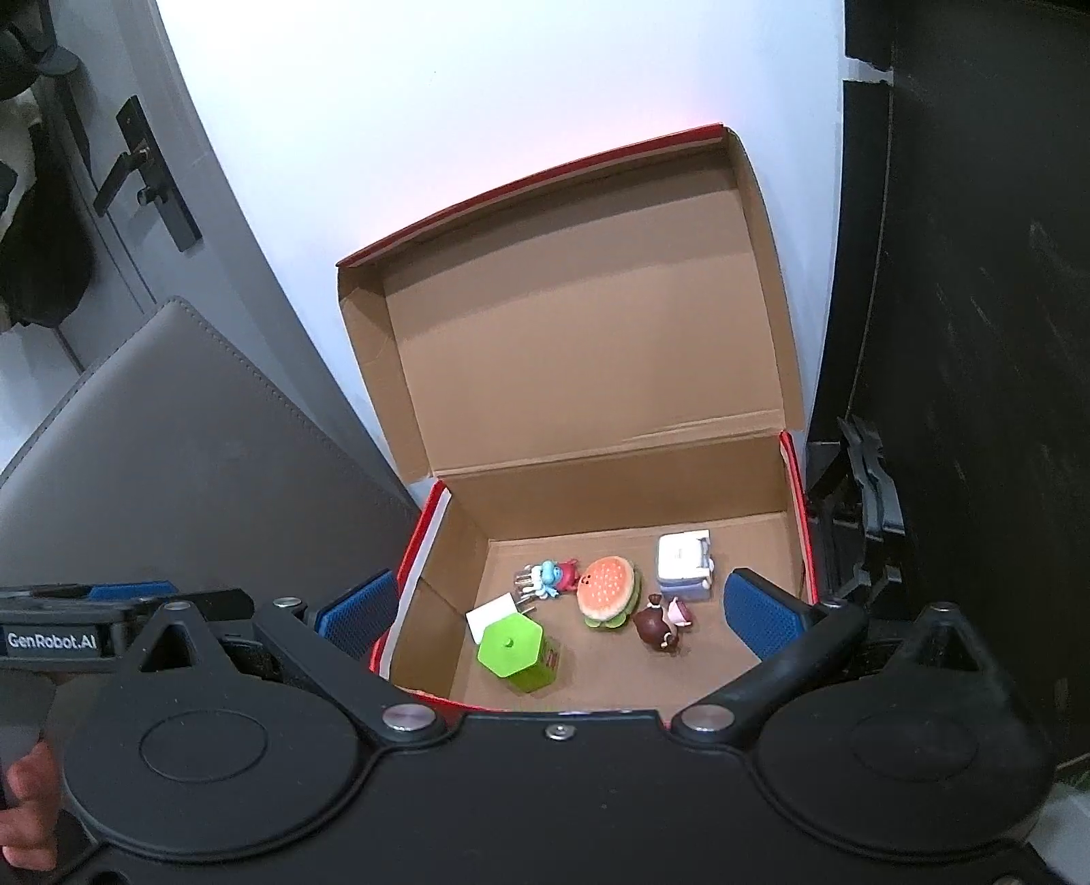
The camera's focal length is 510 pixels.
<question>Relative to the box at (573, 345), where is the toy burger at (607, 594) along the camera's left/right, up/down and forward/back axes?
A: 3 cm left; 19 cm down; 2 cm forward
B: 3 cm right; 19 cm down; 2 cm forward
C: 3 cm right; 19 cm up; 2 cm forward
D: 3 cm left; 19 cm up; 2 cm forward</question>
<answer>B</answer>
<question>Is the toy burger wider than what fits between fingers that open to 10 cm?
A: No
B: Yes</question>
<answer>A</answer>
